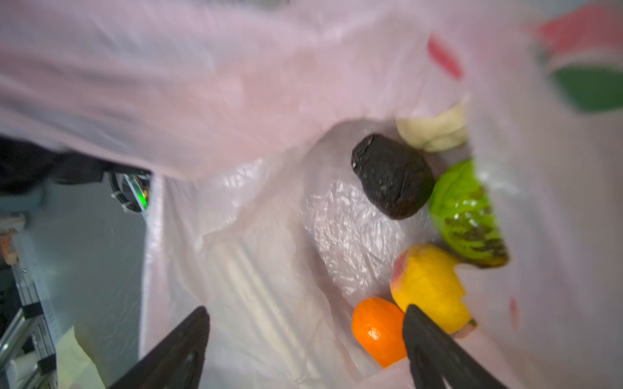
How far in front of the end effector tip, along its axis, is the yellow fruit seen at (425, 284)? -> 59 millimetres or so.
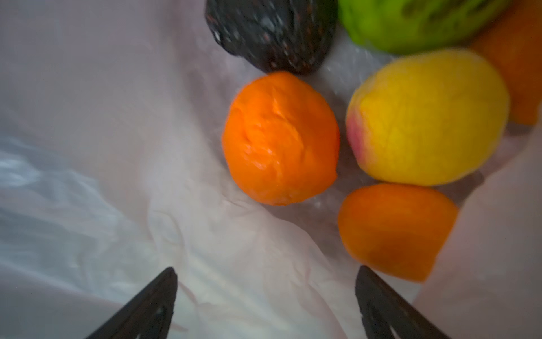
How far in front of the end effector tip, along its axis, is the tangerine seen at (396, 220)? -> 12 millimetres or so.
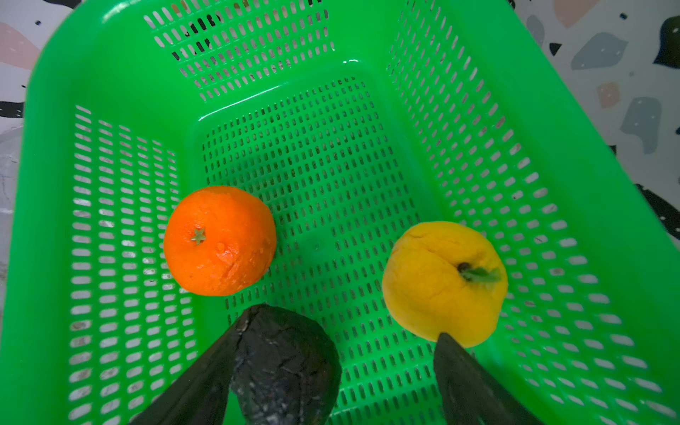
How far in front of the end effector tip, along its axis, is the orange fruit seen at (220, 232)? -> 67 millimetres or so.
